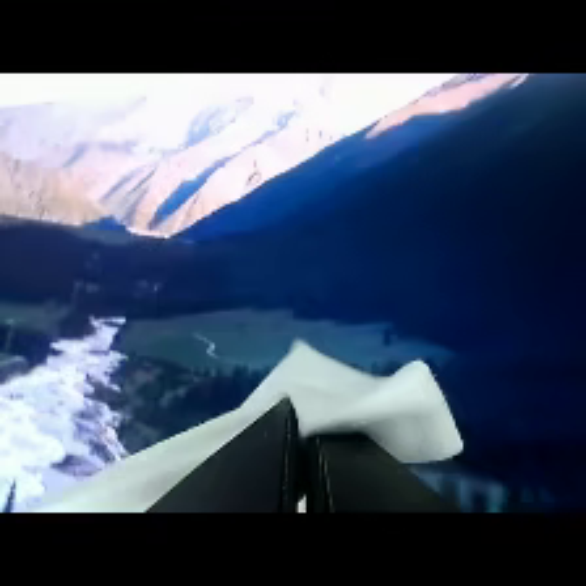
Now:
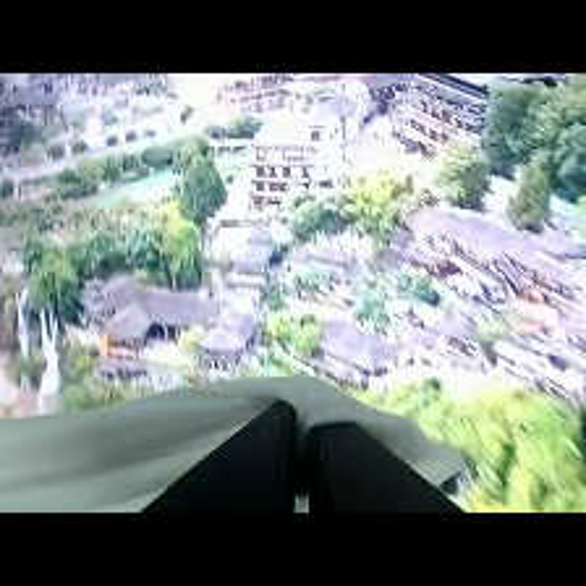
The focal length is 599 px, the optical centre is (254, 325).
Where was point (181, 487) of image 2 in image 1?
on the gripper
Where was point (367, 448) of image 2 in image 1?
on the gripper
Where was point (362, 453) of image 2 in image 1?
on the gripper
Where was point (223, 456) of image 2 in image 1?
on the gripper
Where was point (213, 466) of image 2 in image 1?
on the gripper
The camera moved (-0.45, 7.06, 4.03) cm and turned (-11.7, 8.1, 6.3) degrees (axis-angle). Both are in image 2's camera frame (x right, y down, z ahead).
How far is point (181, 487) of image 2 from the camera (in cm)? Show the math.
In image 1: it moves with the camera, so can't triangulate
Estimated depth ≈ 10.7 cm
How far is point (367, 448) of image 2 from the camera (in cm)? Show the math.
In image 1: it moves with the camera, so can't triangulate
Estimated depth ≈ 13.0 cm
